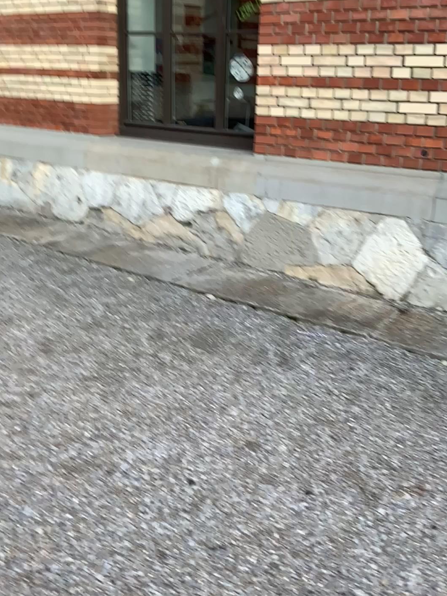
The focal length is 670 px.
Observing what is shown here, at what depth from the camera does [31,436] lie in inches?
113

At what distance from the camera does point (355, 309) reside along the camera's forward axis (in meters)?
4.32

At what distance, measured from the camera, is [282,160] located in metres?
4.91

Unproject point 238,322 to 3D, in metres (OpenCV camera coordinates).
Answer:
(0.09, 0.15, 4.15)

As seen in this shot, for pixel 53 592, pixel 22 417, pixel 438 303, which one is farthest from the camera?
pixel 438 303

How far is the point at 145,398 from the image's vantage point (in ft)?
10.5

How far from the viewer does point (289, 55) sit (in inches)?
185

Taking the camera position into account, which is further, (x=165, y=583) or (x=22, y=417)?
(x=22, y=417)

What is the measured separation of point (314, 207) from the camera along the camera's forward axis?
477cm

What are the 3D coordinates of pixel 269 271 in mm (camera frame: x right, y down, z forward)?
(340, -195, 4943)

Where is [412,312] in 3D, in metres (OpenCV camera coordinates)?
(1.19, 0.09, 4.28)

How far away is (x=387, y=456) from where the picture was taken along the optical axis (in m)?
2.83

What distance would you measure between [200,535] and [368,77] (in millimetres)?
3235

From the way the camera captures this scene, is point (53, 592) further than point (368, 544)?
No

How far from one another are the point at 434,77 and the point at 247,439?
2.63m

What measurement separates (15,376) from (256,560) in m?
1.67

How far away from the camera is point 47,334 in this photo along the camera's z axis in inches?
152

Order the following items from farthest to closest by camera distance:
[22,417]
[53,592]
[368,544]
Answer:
[22,417] > [368,544] > [53,592]

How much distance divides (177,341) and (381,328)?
1.23 m

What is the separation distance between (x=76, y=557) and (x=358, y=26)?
3635mm

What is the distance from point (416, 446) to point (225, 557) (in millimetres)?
1074

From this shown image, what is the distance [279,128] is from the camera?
4887mm

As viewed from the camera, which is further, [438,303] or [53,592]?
[438,303]
